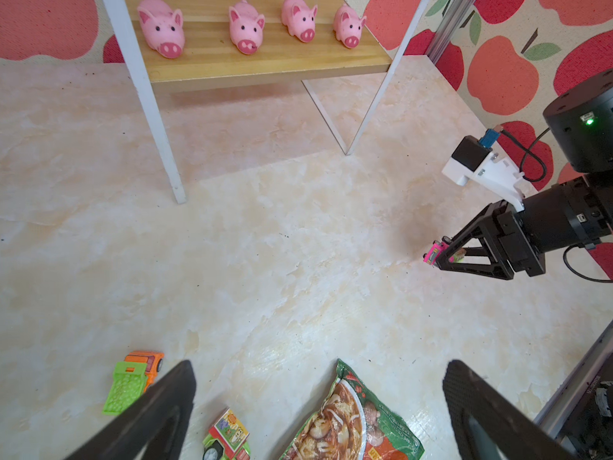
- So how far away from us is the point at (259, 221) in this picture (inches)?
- 14.5 inches
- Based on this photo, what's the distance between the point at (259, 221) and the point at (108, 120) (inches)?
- 10.0 inches
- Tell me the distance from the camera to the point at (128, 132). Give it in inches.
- 15.0 inches
